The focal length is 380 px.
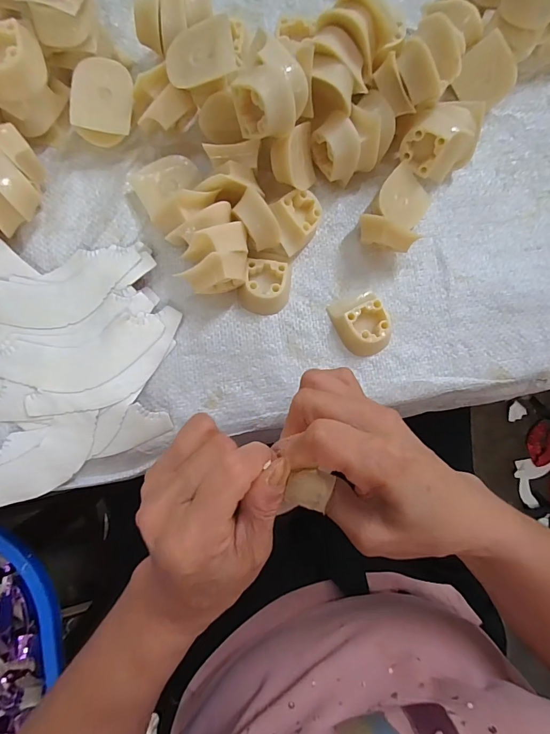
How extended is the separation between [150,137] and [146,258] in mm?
102

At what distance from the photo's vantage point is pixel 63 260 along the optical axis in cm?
27.6

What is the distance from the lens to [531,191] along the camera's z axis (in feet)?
1.017

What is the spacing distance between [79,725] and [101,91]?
1.255ft

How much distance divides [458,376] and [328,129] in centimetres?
20.0

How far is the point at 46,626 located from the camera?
331 millimetres

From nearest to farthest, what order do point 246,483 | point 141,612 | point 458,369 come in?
point 246,483 < point 141,612 < point 458,369

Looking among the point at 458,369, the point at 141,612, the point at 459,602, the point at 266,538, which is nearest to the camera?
the point at 266,538

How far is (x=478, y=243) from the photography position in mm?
302

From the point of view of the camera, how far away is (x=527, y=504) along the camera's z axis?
1015 mm

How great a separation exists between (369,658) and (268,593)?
0.119 m

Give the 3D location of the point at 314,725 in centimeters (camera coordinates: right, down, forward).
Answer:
(2.1, 19.4, 20.5)

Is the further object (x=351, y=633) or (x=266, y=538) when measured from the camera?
(x=351, y=633)

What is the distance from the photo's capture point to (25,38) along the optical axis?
0.772 feet

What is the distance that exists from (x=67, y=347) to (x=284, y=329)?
152 mm

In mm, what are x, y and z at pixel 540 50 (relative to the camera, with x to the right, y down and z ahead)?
(226, -269, 323)

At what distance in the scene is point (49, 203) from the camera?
282 mm

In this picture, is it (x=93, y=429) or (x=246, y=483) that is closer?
(x=246, y=483)

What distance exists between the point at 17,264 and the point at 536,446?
1195 mm

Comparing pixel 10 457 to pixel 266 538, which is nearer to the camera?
pixel 266 538

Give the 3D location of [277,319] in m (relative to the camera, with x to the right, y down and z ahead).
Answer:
(0.002, -0.035, 0.284)

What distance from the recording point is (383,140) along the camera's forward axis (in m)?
0.277

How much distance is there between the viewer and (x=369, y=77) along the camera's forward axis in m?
0.259
